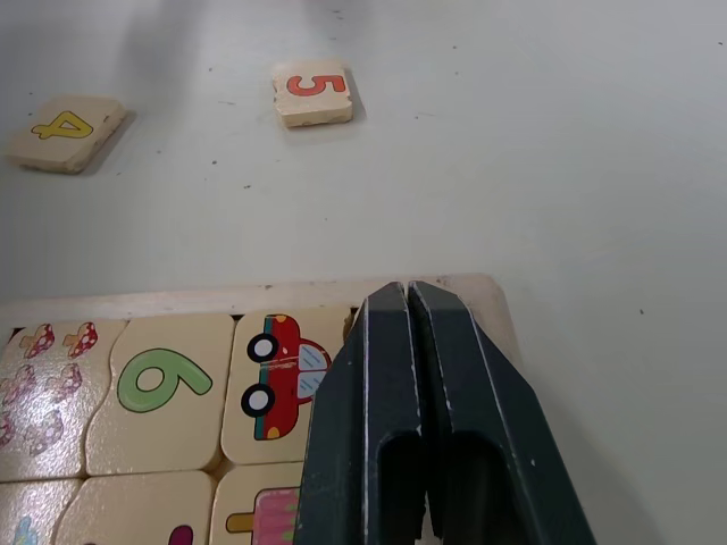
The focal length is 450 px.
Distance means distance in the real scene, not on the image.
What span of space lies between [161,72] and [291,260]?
113 mm

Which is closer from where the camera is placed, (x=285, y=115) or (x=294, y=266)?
(x=294, y=266)

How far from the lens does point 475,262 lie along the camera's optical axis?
11.9 cm

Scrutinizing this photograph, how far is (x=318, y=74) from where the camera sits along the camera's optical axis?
168 millimetres

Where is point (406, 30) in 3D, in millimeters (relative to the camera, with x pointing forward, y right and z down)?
(187, 19, -102)

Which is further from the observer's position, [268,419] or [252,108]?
[252,108]

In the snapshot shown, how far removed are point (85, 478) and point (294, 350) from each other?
49 mm

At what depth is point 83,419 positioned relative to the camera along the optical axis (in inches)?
3.77

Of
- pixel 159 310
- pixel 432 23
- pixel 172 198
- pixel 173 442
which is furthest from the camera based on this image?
pixel 432 23

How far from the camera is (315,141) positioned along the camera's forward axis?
150 mm

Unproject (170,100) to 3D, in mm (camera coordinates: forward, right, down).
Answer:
(167, -72, -64)

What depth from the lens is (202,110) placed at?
162mm

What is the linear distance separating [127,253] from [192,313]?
3.2cm

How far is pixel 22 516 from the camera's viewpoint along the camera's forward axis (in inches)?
3.36

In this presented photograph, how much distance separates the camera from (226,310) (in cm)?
11.2

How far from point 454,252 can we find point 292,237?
45 mm

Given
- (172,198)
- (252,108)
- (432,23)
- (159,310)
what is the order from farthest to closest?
(432,23), (252,108), (172,198), (159,310)

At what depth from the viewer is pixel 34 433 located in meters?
0.095

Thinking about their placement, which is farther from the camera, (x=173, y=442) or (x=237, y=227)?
(x=237, y=227)

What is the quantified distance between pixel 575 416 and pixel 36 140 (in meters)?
0.183

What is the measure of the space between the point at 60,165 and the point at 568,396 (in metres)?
0.164

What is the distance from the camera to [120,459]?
0.298 feet

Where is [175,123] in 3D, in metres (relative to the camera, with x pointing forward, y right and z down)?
(0.159, -0.067, -0.053)
